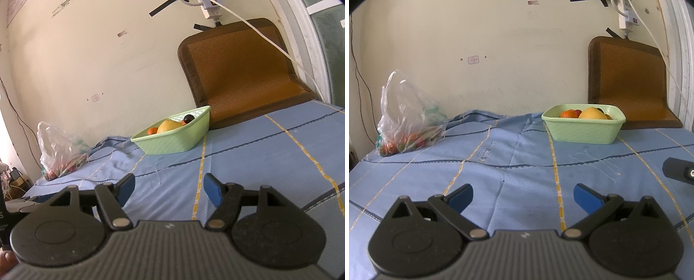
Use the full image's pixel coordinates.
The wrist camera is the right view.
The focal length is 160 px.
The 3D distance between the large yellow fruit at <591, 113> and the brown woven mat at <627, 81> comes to 28.6 cm.
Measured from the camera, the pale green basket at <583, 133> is 29.0 cm away.
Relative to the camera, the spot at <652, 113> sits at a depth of 43.6 cm.
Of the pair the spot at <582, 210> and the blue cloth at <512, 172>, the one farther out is the blue cloth at <512, 172>.
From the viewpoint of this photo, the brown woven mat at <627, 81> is 41.6 cm away.
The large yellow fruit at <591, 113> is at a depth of 28.5 cm.
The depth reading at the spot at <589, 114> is 28.6 cm.
